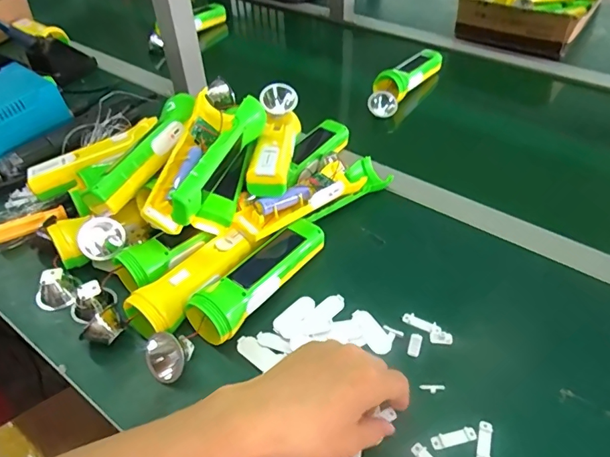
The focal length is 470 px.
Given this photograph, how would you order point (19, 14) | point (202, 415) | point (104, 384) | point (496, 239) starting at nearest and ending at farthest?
point (202, 415), point (104, 384), point (496, 239), point (19, 14)

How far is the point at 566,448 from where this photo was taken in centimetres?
36.7

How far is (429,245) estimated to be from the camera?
52.3 centimetres

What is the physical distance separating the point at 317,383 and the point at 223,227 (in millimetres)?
237

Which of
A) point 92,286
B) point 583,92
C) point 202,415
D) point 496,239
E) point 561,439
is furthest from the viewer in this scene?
point 583,92

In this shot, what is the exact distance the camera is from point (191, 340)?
43.2cm

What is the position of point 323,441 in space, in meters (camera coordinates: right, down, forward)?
(0.012, 0.141, 0.308)

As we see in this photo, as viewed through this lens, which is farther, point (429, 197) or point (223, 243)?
point (429, 197)

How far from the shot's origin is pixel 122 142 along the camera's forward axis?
566 millimetres

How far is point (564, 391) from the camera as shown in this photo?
0.399 m

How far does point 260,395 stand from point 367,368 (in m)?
0.075

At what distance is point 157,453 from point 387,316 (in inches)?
9.49

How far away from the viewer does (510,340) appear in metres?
0.431

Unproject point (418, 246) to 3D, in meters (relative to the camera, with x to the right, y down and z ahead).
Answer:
(0.127, 0.020, 0.525)

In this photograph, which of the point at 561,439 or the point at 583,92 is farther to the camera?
the point at 583,92

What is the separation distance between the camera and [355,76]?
1.117 m

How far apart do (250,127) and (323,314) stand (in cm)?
21.5

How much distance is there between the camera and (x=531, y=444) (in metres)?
0.370

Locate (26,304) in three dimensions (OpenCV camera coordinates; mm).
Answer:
(-288, 78, 487)

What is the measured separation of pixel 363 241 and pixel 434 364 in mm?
165

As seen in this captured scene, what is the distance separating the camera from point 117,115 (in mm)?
690

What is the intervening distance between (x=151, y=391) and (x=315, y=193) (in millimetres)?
258

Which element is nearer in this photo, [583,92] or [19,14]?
[583,92]
